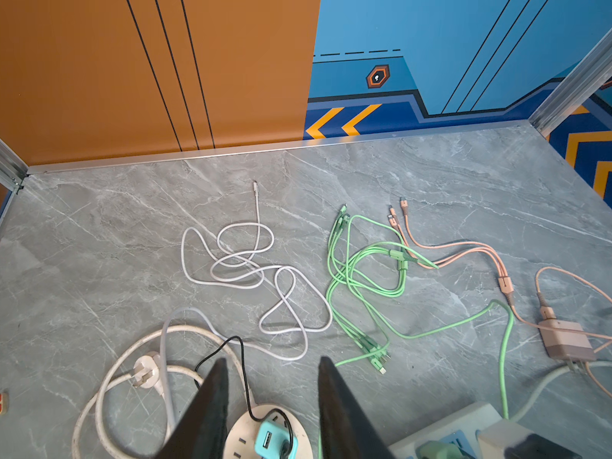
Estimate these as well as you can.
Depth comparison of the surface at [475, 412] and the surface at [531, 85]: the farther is the surface at [531, 85].
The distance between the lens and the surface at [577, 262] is 19.5 in.
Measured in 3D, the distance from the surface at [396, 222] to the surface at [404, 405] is 10.3 in.
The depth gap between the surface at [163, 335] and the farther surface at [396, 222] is 6.6 in.
